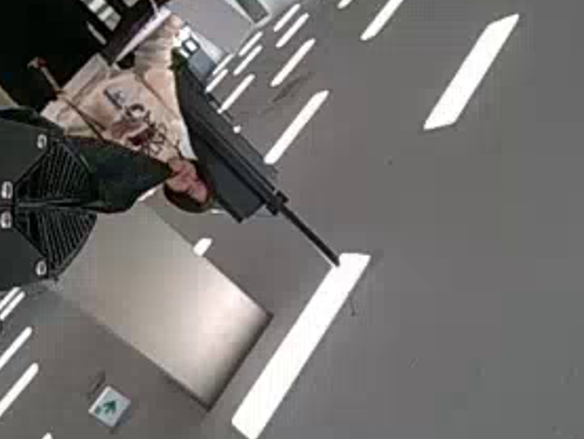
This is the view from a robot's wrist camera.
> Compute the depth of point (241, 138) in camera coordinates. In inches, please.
Maybe 87.1 in.
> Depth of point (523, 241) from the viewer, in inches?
Approximately 89.0 in.
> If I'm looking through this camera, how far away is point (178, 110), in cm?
Roughly 181.9 cm from the viewpoint.
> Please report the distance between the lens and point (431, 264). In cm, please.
Around 253.0 cm.
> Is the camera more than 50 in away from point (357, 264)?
Yes
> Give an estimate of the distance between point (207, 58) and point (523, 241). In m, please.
It comes to 10.163 m.
